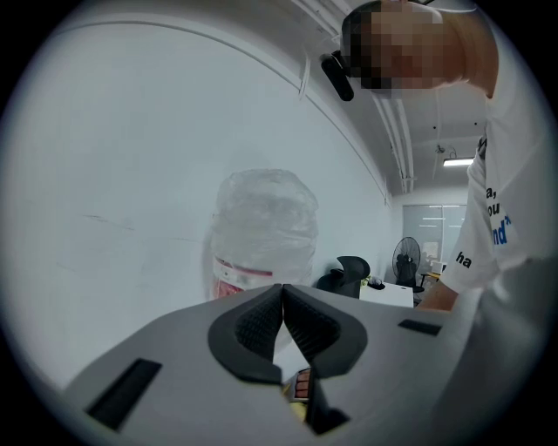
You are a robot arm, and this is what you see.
- Distance of pixel (265, 253) from the lens?
- 0.212 meters.
- distance from pixel (359, 128) to pixel (265, 253)?
- 1.774 meters.
- Tell me how far it is between pixel (176, 186) and pixel (318, 102).
- 1.014 meters.
- Pixel (359, 128) and pixel (318, 102): which is further from the camera?
- Pixel (359, 128).
- Estimate the distance from the camera to pixel (304, 118).
- 0.634 meters.
- Would pixel (176, 186) be more than 0.2 meters from the camera in this shot? Answer yes or no.
- Yes.
- distance pixel (388, 192) and pixel (333, 221)
- 2.182 meters.
